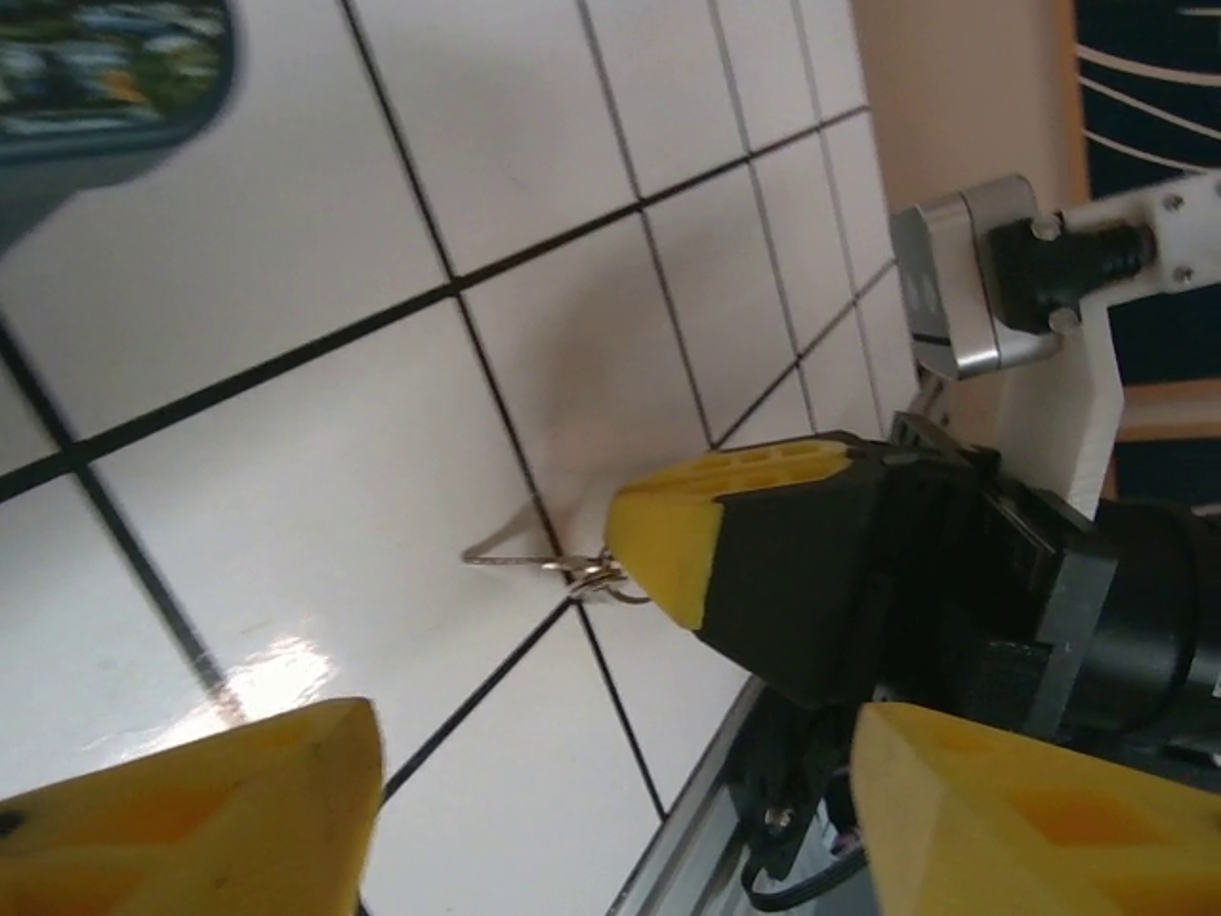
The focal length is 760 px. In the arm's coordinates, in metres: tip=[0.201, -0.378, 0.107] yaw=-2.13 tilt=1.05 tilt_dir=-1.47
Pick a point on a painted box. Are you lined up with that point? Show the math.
Painted box: at (105, 67)
Spot straight below the gripper: (225, 662)
Error right in the picture ≈ -0.054 m
Error up in the picture ≈ 0.067 m
Picture right, in the arm's axes = (cos(yaw), sin(yaw)) = (cos(-2.13), sin(-2.13)) = (-0.531, -0.848)
Picture up, in the arm's axes = (-sin(yaw), cos(yaw)) = (0.848, -0.531)
Move = error right × picture right + error up × picture up = -0.054 × (-0.531, -0.848) + 0.067 × (0.848, -0.531) = (0.085, 0.010) m
New position = tip + move = (0.201, -0.378) + (0.085, 0.010) = (0.286, -0.368) m
Length of the move = √(0.085² + 0.010²) = 0.086 m
Lined up (within 0.02 m)? 0.086 ≥ 0.02, so no
